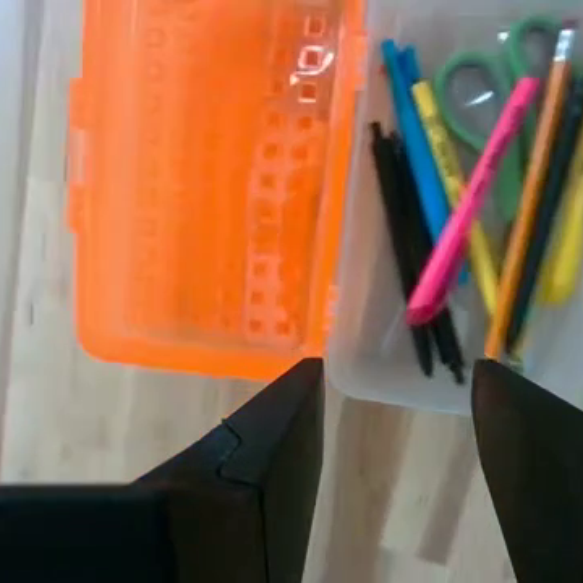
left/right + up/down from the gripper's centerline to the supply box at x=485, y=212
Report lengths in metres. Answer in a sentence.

Pointing the fingers straight at the supply box at x=485, y=212 calls for a shift of 0.057 m to the right and 0.003 m up.

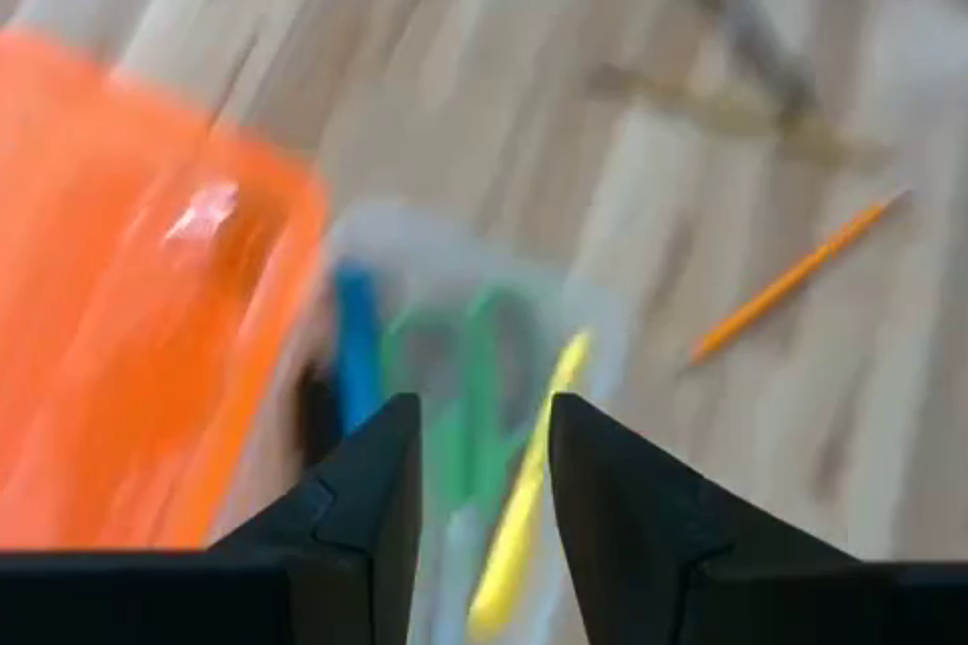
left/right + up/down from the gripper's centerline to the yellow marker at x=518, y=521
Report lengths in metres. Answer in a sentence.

Pointing the fingers straight at the yellow marker at x=518, y=521 calls for a shift of 0.025 m to the right and 0.122 m down.

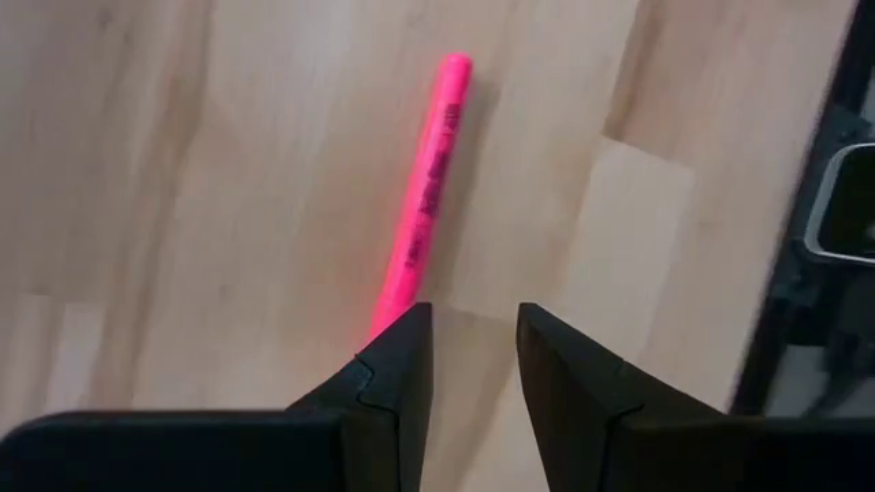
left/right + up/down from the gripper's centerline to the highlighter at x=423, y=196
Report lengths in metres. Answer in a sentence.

Pointing the fingers straight at the highlighter at x=423, y=196 calls for a shift of 0.016 m to the left and 0.025 m up.

